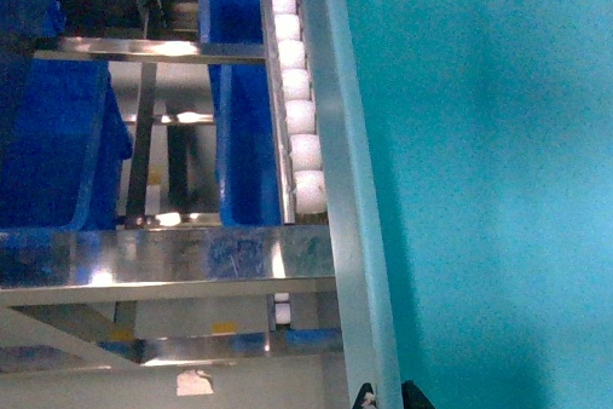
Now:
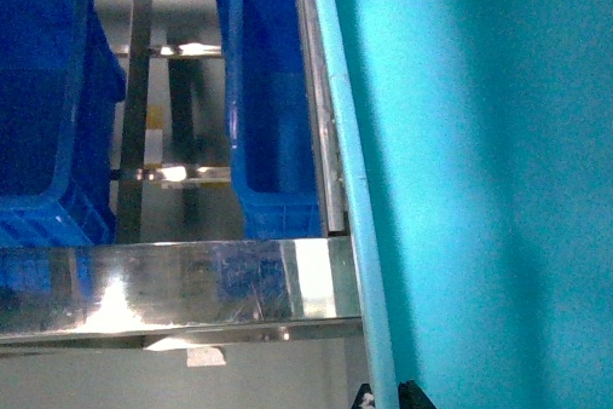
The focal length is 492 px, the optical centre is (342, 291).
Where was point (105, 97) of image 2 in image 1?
[117, 155]
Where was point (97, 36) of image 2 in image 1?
[112, 107]
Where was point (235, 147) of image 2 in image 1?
[223, 191]
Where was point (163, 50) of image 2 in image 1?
[164, 118]
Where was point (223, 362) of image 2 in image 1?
[210, 391]
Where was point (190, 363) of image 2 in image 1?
[180, 392]
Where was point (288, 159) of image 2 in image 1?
[269, 205]
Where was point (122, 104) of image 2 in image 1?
[129, 162]
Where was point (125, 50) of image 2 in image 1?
[132, 118]
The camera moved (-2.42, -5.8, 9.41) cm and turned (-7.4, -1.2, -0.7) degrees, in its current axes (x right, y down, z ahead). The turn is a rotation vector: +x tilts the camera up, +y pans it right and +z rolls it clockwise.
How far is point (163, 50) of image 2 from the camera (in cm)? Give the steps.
In image 1: (164, 118)
Lens distortion: small
Corrected for the turn = (164, 118) rotated by (7.4, 1.2, 0.7) degrees = (169, 42)
Disparity in y = 42 - 50 = -8 px, too small to triangulate
Estimated depth ≈ 81.3 cm
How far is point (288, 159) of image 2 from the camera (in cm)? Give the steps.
In image 1: (269, 205)
Lens distortion: small
Corrected for the turn = (269, 205) rotated by (7.4, 1.2, 0.7) degrees = (279, 137)
Disparity in y = 137 - 159 = -22 px
Pixels from centre = 137 - 291 = -154 px
Depth = (focal length · move down - pixels from centre · move ahead) / disparity = (492 · (-5.8) - (-154) · 9.41) / (-22) = (-2853.6 - (-1449.14)) / (-22) = -1404.46 / (-22) = 63.8 cm
